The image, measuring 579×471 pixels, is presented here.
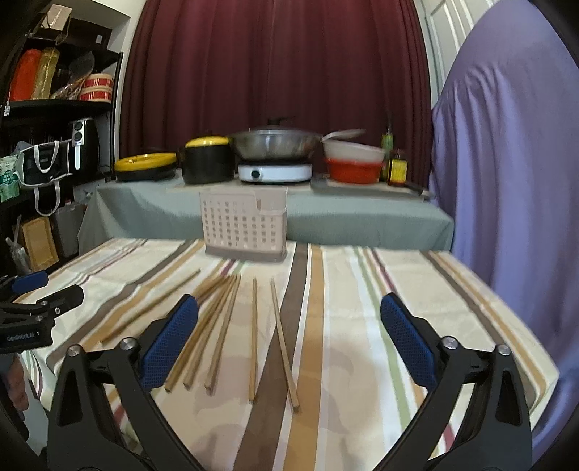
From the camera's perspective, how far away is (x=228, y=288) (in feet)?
1.180

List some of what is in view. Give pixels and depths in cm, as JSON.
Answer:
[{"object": "perforated utensil holder", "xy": [243, 226], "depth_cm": 44.8}]

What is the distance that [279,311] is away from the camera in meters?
0.310

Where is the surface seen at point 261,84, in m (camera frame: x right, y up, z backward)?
(-0.142, 0.766, -0.955)

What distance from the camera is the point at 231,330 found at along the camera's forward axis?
0.268 meters

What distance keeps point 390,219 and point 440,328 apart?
36.7 centimetres

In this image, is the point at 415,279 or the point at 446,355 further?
the point at 415,279

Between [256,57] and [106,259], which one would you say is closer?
[106,259]

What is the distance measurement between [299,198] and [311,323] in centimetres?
40.6

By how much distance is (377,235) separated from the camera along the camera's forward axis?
584 millimetres

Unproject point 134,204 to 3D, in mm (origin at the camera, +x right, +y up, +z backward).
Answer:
(-559, 108, -661)

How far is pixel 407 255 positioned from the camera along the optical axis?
48.8cm

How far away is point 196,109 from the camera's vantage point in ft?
3.362

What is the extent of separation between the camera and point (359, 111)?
0.953m

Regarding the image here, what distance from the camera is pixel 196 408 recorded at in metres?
0.152

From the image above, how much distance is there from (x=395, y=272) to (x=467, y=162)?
51.4cm

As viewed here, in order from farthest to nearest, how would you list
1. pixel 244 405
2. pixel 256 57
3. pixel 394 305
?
pixel 256 57, pixel 244 405, pixel 394 305

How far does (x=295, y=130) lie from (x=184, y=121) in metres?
0.794
